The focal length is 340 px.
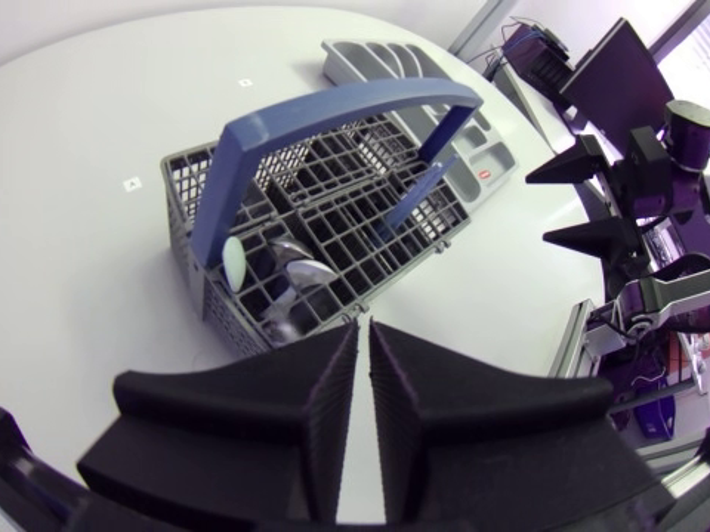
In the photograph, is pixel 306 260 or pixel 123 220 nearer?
pixel 306 260

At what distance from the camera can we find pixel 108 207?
263mm

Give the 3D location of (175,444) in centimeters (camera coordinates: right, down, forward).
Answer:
(-2.7, 2.8, 4.1)

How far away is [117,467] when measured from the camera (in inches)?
1.33

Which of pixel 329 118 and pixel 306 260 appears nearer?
pixel 329 118

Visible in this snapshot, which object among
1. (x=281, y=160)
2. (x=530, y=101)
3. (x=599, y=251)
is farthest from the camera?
(x=530, y=101)

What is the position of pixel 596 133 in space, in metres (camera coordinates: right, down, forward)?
(1.345, -0.709, 1.398)

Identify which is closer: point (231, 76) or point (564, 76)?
point (231, 76)

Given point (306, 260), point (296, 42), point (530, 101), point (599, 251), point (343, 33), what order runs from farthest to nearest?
1. point (530, 101)
2. point (343, 33)
3. point (296, 42)
4. point (599, 251)
5. point (306, 260)

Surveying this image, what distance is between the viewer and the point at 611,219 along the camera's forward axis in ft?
0.761

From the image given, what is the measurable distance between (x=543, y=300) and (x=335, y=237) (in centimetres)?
44.0

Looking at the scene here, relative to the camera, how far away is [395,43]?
0.560 meters

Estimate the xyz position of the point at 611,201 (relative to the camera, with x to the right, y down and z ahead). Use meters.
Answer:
(0.251, -0.058, 0.254)

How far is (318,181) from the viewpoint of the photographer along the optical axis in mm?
231

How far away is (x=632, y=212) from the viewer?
0.230 m

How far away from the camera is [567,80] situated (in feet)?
3.097

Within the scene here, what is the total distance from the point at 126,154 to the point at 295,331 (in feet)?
0.937

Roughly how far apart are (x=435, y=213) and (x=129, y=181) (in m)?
0.306

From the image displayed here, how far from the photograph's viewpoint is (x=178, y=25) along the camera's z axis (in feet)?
1.340

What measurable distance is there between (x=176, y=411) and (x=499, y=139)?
2.267 feet

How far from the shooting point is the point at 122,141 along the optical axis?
0.294m

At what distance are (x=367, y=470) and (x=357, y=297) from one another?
186 mm

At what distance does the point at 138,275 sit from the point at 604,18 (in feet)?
7.828
